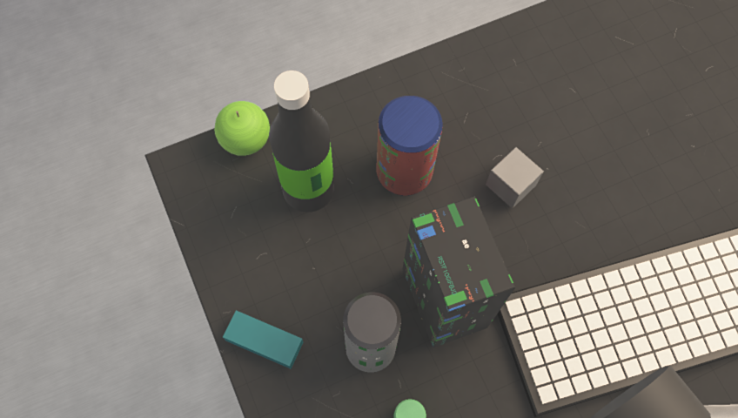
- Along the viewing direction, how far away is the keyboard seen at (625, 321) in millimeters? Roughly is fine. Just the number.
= 816
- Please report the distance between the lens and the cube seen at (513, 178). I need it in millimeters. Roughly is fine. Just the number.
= 846
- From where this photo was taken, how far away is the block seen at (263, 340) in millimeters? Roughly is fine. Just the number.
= 801
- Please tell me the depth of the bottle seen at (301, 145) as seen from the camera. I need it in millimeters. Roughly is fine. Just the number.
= 730
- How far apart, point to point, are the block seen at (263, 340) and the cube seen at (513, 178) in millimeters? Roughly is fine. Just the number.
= 325
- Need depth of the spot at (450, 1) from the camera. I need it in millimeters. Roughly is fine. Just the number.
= 1707
